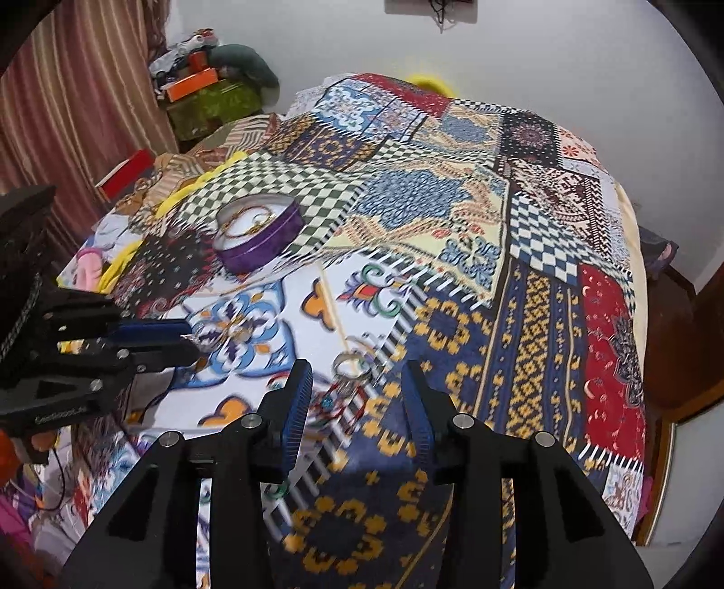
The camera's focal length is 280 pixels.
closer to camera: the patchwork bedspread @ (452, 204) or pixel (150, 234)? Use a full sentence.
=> In the depth comparison of the patchwork bedspread @ (452, 204) and pixel (150, 234), the closer one is the patchwork bedspread @ (452, 204).
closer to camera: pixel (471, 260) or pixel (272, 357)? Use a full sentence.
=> In the depth comparison of pixel (471, 260) and pixel (272, 357), the closer one is pixel (272, 357).
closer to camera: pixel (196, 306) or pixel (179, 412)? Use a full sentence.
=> In the depth comparison of pixel (196, 306) and pixel (179, 412), the closer one is pixel (179, 412).
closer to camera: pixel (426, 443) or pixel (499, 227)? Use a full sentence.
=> In the depth comparison of pixel (426, 443) and pixel (499, 227), the closer one is pixel (426, 443).
